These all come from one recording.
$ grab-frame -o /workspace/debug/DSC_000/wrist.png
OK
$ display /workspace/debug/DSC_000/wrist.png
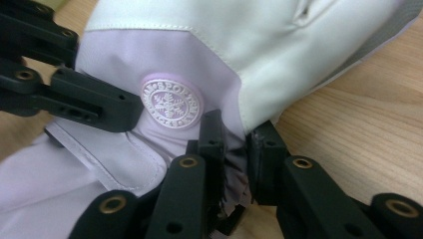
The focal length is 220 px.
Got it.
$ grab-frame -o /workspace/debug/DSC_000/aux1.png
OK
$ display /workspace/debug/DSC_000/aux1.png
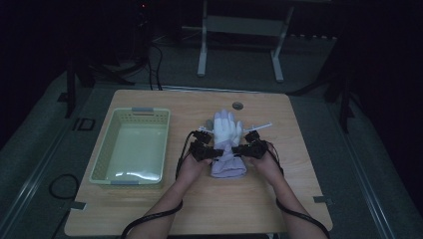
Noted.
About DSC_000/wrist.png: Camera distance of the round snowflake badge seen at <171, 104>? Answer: Around 9.0 centimetres.
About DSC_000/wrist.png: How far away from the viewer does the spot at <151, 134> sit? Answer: Around 10.5 centimetres.
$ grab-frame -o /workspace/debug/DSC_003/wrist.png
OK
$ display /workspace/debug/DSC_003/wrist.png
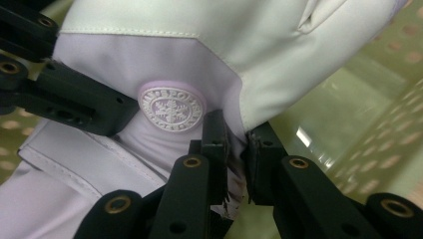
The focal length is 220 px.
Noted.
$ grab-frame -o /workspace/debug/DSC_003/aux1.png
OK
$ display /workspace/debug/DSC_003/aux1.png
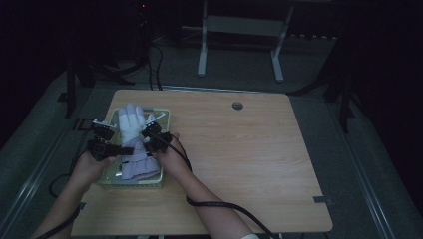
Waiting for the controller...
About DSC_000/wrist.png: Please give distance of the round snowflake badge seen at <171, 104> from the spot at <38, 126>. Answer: Around 15.5 centimetres.
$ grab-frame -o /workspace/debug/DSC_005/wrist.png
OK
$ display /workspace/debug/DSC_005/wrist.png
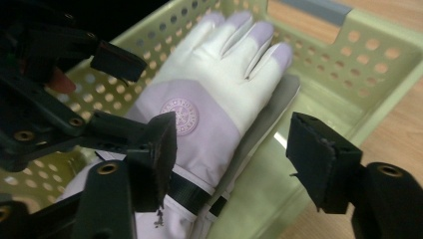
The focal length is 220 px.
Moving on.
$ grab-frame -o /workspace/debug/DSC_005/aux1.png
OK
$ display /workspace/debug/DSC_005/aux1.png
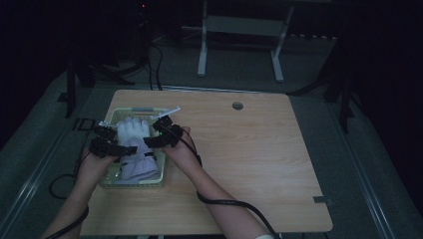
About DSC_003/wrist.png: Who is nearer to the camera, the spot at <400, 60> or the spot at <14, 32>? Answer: The spot at <14, 32>.
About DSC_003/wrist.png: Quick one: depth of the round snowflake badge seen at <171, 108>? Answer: Around 9.0 centimetres.
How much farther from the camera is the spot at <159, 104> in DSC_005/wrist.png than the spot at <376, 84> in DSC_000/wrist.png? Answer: 5.1 centimetres.
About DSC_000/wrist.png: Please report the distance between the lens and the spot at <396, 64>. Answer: Around 12.5 centimetres.
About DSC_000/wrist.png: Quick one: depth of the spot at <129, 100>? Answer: Around 9.1 centimetres.
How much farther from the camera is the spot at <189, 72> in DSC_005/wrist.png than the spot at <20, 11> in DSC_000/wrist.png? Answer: 7.1 centimetres.
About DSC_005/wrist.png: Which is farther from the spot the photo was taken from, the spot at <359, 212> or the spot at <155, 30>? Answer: The spot at <155, 30>.
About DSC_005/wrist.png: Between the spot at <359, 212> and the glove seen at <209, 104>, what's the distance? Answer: Around 12.1 centimetres.
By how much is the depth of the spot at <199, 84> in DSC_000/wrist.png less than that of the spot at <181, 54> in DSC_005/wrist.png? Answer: 10.9 centimetres.
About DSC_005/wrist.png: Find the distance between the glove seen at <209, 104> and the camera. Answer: Around 17.0 centimetres.
